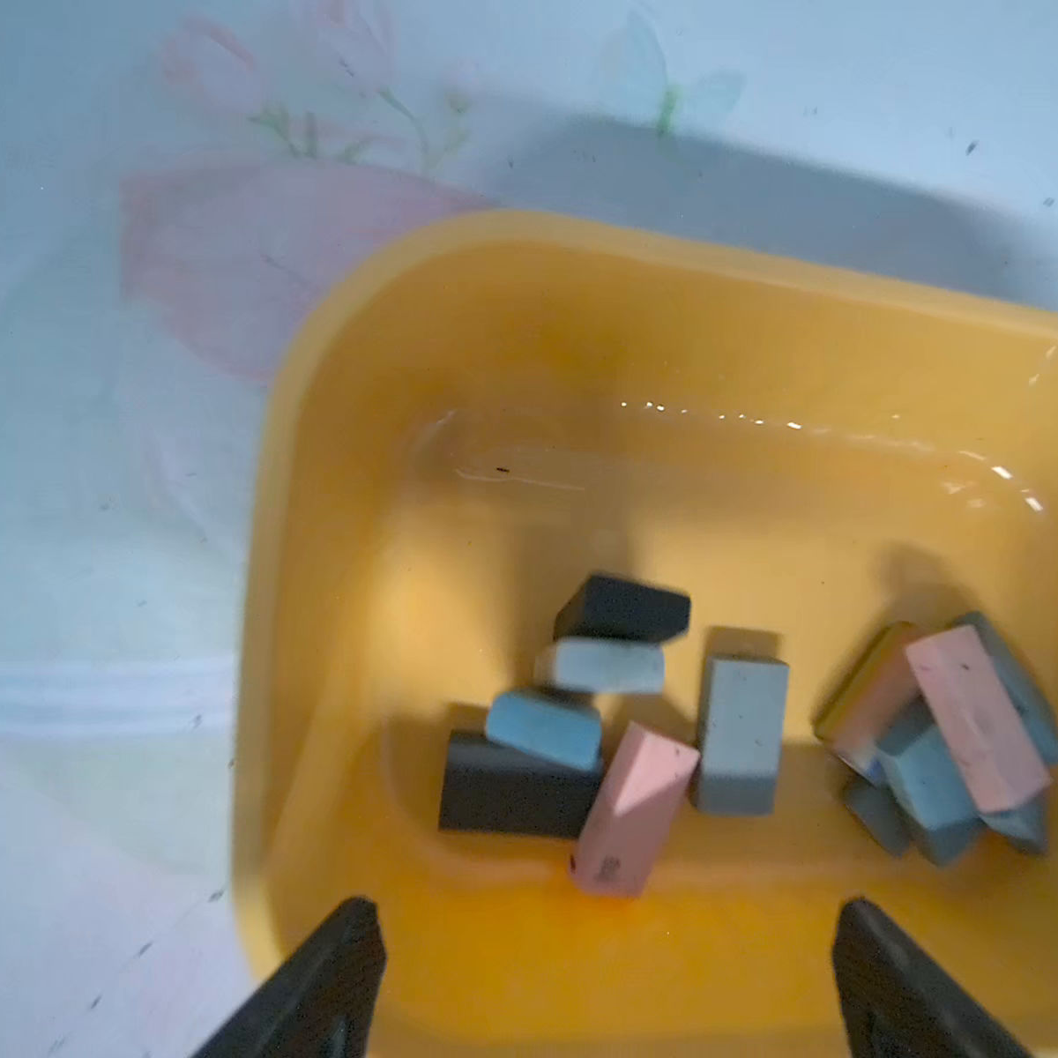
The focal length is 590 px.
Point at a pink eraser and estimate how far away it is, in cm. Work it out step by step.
Pixel: (633, 813)
Endpoints: (596, 800), (669, 833)
Span in pixels = sqrt((669 - 596)**2 + (833 - 800)**2) = 80 px
Physical span ~ 2.3 cm
Depth = focal length * physical span / span in pixels = 590 * 2.3 / 80 = 17.0 cm
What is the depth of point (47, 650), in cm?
15.5
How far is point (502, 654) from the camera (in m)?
0.169
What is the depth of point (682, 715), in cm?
18.0
